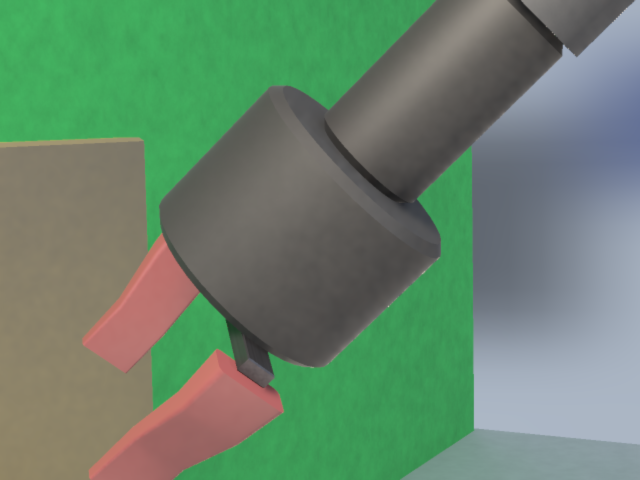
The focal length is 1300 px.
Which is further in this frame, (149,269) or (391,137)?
(149,269)

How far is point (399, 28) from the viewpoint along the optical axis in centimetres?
457.6

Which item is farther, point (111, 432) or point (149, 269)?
point (111, 432)

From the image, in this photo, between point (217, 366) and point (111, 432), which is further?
point (111, 432)

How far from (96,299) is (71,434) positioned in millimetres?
137

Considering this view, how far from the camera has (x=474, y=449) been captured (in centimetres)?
508.0

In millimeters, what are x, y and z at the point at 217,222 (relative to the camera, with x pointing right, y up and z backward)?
(-33, 6, -422)

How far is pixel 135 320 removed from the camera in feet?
1.661

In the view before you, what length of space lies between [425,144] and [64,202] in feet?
2.914

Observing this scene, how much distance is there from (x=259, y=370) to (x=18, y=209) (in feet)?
2.736

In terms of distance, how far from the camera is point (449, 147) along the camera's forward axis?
42.9 centimetres

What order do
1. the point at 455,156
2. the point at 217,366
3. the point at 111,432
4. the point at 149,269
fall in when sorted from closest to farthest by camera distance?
the point at 217,366, the point at 455,156, the point at 149,269, the point at 111,432

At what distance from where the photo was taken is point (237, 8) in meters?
3.563

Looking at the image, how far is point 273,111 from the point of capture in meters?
0.424

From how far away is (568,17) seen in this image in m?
0.409

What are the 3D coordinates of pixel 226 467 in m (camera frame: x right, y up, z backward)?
(-0.258, -0.627, -3.571)

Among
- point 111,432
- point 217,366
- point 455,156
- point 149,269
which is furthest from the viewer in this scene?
point 111,432

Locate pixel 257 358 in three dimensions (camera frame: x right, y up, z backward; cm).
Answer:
(-2.0, -3.8, -42.0)

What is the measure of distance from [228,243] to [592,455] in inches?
186.39

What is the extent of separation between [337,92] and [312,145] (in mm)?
3754

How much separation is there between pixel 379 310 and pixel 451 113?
0.072 m

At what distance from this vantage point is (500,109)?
1.407 ft

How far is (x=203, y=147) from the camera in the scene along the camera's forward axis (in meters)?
3.423
